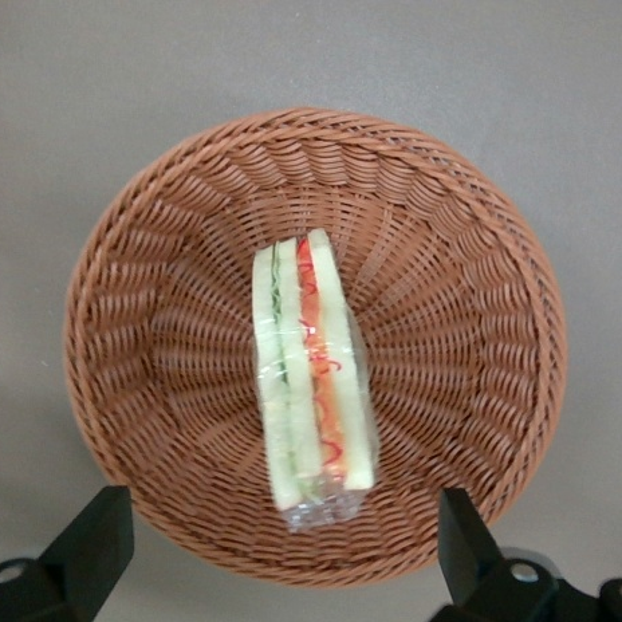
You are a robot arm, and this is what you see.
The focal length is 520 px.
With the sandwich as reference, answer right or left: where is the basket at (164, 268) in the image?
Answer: Left
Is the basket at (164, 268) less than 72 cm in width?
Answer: Yes
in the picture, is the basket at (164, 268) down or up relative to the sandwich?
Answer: Up
